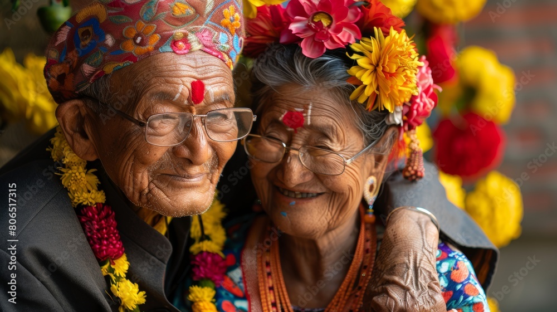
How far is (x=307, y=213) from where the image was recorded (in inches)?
96.3

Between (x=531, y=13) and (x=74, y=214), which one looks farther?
(x=531, y=13)

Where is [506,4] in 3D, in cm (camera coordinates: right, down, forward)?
(210, -139, 522)

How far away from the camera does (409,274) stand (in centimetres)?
213

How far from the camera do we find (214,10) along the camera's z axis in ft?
7.20

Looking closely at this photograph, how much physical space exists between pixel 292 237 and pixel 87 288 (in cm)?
99

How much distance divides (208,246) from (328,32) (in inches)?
44.7

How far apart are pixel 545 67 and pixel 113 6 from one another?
4449 millimetres

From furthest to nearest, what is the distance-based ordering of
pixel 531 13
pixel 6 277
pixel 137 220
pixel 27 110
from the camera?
pixel 531 13 → pixel 27 110 → pixel 137 220 → pixel 6 277

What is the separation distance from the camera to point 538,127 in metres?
5.38

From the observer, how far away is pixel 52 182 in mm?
2260

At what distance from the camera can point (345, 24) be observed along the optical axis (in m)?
2.33

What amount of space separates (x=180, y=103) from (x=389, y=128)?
941mm

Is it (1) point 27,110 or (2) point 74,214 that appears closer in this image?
(2) point 74,214

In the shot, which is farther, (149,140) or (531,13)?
(531,13)

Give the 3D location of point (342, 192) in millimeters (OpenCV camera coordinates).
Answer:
(277, 157, 2447)

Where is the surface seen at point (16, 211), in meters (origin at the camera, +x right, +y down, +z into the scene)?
(-0.97, 0.20, 2.09)

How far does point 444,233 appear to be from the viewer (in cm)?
254

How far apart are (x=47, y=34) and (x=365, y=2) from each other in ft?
6.66

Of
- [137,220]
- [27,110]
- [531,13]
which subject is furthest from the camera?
[531,13]

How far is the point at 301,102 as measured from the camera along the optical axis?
2400 mm

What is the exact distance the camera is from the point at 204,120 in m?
2.16

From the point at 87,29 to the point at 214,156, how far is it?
0.68 metres
